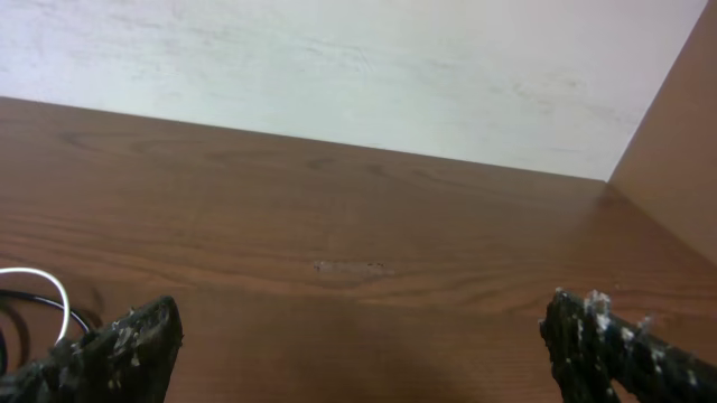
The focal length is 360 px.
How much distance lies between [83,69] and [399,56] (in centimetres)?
46.6

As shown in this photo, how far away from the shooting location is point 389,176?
1.771 feet

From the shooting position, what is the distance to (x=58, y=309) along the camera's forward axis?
0.267 m

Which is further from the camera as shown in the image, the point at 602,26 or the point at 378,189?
the point at 602,26

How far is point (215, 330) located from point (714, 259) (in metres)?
0.620

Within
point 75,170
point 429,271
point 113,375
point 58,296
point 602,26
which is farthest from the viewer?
point 602,26

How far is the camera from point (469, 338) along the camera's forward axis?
308 millimetres

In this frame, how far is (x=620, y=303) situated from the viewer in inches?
14.94

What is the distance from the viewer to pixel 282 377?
253mm

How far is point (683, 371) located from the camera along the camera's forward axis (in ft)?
0.196

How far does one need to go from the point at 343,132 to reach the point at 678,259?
1.640 feet

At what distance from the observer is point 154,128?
54.3cm

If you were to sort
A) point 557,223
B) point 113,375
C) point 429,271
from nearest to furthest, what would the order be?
point 113,375 < point 429,271 < point 557,223

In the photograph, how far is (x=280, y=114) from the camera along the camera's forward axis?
579mm

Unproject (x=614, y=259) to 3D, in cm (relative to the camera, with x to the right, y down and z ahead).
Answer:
(32.3, 7.4, 44.9)

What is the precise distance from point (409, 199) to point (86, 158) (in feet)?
1.348

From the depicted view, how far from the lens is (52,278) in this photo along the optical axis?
28.4 centimetres

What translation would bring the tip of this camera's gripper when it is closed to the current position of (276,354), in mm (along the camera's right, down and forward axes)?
(-58, 79, 172)

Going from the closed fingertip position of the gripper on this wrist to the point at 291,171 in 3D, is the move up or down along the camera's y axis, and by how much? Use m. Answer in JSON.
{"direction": "up", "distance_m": 0.073}

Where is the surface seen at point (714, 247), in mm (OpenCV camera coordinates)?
(480, 64, 482)

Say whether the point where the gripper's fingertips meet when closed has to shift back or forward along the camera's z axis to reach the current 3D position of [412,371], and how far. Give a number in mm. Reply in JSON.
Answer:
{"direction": "forward", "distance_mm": 178}

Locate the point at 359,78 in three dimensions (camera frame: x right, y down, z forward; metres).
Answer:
(0.006, -0.185, 0.556)

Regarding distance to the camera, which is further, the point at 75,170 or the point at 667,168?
the point at 667,168

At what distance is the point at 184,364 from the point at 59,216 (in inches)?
8.66

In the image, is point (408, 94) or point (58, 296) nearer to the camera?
point (58, 296)

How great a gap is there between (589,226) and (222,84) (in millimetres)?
577

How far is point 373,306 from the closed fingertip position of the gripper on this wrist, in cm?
23.5
